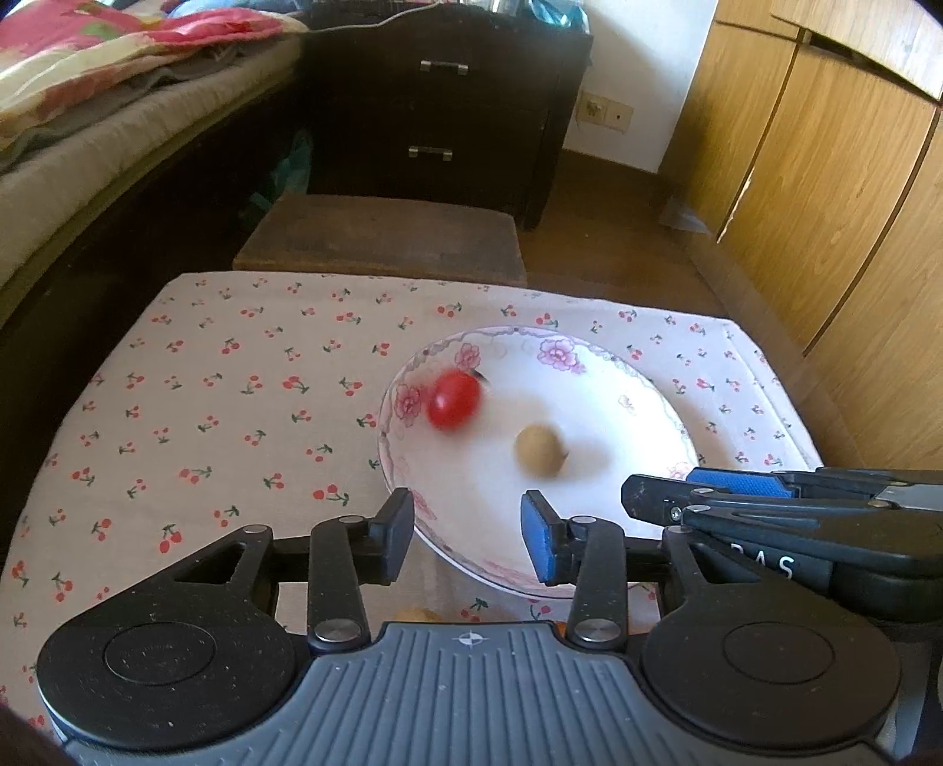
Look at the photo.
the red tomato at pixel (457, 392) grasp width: 2.9 cm
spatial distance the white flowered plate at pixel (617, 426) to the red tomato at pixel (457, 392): 11.1 cm
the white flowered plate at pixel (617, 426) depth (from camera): 27.9 cm
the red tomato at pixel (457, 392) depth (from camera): 24.9 cm
